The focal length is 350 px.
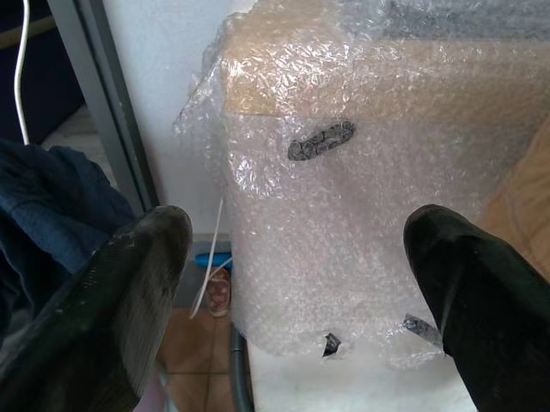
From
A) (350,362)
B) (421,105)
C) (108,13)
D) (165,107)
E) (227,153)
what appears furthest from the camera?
(165,107)

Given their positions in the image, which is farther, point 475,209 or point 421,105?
point 475,209

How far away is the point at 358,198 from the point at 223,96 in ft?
0.463

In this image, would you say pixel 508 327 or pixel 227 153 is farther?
pixel 227 153

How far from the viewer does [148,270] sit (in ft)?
0.233

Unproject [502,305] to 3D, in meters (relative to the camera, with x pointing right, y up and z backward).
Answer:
(0.041, -0.018, -0.062)

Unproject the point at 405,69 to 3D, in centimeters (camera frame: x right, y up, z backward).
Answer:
(9.3, 9.7, -24.7)

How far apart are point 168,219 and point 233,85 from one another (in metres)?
0.201

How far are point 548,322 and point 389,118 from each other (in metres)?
0.228

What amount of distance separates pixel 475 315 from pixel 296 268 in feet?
0.935

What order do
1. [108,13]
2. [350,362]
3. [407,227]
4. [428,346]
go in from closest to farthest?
[407,227] → [428,346] → [350,362] → [108,13]

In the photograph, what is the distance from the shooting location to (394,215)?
307 millimetres

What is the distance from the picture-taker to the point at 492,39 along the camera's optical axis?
24.2 centimetres

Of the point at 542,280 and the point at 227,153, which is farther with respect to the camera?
the point at 227,153

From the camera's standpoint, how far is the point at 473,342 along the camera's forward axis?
0.228ft

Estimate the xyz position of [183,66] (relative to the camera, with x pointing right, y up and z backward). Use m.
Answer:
(-0.206, 0.306, -0.768)

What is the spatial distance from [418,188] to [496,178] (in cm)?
6.3

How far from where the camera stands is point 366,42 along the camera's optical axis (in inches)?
9.65

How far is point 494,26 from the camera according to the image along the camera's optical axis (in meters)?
0.242

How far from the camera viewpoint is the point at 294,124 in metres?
0.271

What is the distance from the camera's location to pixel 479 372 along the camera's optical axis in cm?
6.9

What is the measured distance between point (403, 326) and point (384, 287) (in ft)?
0.193

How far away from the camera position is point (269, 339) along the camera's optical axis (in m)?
0.423
